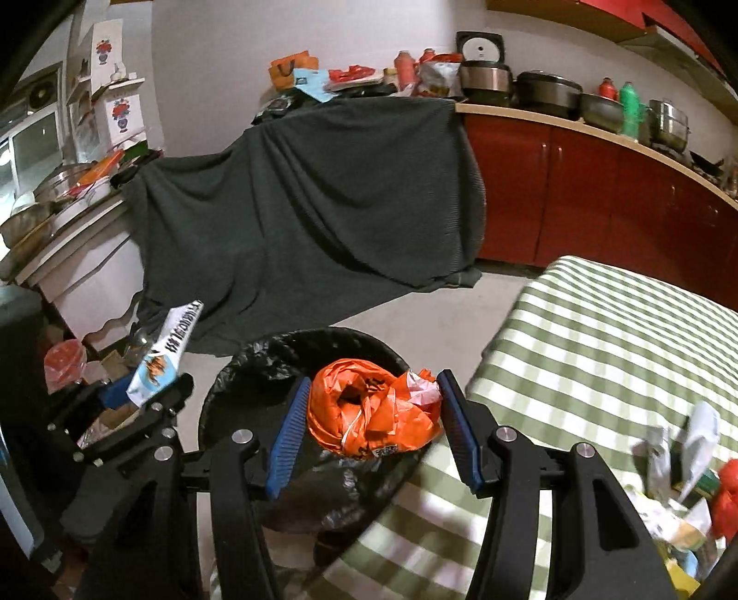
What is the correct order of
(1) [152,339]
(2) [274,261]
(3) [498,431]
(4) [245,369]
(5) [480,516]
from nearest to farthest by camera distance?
(3) [498,431] < (5) [480,516] < (4) [245,369] < (1) [152,339] < (2) [274,261]

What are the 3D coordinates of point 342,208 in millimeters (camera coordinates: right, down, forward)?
(-137, -453, 1213)

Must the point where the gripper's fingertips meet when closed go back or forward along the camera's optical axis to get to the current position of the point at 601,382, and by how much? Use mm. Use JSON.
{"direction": "forward", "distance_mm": 31}

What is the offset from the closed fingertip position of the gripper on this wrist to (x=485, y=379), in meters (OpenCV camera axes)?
(0.078, 0.012, 0.053)

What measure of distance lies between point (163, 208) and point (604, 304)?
1.47 m

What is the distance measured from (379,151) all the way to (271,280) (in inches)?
30.11

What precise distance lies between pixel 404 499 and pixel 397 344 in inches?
34.45

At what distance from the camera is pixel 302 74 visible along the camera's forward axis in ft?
3.39

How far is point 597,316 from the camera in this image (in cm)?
21.5

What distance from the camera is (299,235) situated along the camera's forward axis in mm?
1295

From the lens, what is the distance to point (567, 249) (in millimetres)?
1041

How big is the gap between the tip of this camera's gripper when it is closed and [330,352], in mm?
204

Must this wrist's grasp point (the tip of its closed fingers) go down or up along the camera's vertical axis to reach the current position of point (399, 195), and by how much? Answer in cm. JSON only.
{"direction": "up", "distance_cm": 51.4}

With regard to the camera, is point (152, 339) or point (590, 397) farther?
point (152, 339)

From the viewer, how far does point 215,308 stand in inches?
47.01

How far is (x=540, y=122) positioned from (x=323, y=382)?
1.17 m

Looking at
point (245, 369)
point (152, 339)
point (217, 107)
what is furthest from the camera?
point (217, 107)

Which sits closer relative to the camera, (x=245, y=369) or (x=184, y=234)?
(x=245, y=369)

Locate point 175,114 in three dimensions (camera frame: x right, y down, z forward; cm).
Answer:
(-173.7, -171.7, 156.6)

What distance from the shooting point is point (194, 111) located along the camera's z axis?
1.54 m

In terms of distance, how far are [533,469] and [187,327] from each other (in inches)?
8.60

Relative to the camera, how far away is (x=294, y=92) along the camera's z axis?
109.2 cm

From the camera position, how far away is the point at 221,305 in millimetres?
1213

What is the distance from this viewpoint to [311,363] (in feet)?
1.09

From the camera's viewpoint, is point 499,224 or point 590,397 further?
point 499,224

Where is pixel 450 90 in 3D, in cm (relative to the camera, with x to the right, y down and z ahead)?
(33.3, -94.1, 90.9)

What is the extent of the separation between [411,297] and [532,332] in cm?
98.6
